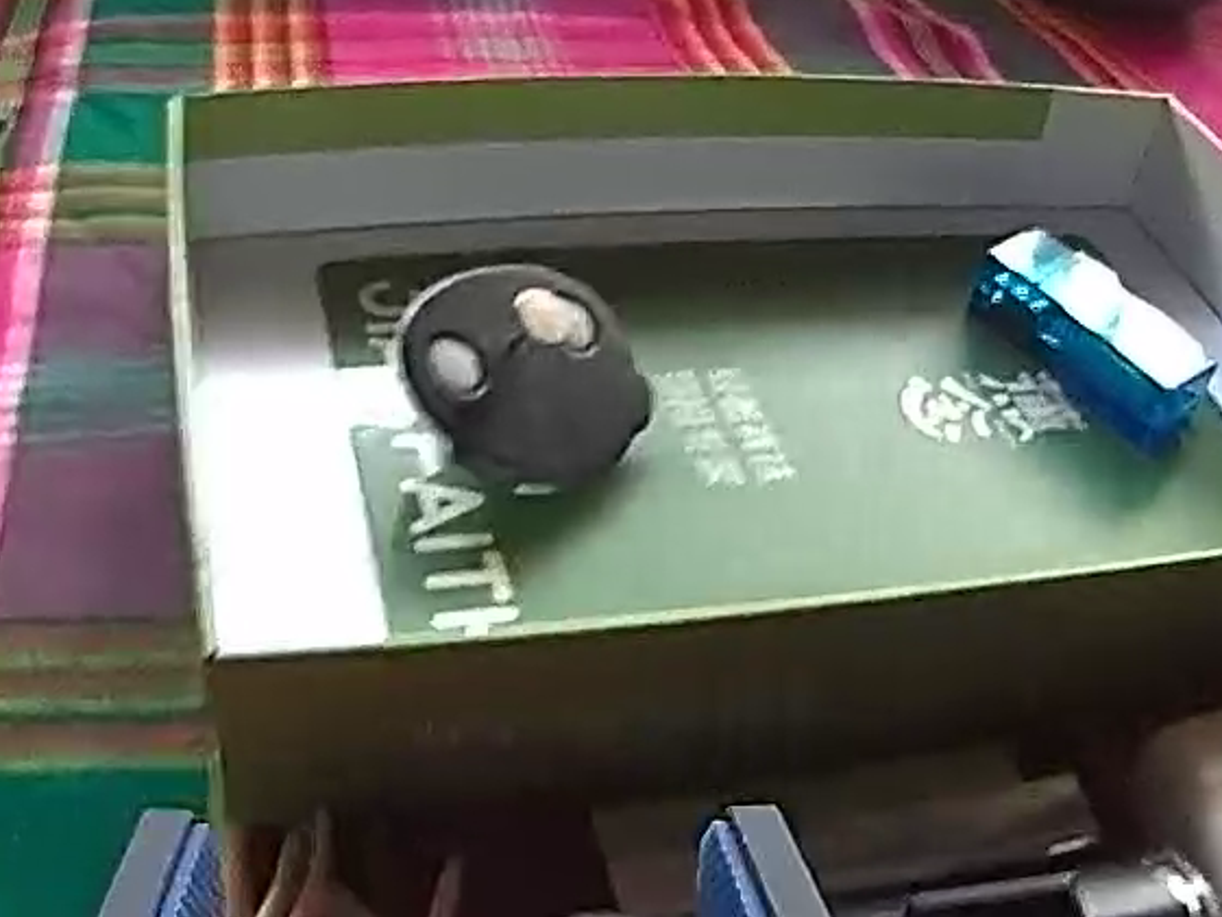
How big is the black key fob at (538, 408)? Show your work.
Real span ≈ 4.2 cm
Edges: (466, 268), (580, 488)
Span in the image = √((580 - 466)² + (488 - 268)²) = 248 px
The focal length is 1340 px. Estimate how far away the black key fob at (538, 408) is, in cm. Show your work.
Distance from the camera = focal length · real span / span in the image = 1340 · 4.2 / 248 = 22.7 cm
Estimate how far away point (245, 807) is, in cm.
17.4
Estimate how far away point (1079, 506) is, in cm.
23.4
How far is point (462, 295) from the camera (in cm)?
22.4
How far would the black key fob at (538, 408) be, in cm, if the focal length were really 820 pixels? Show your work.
Distance from the camera = focal length · real span / span in the image = 820 · 4.2 / 248 = 13.9 cm
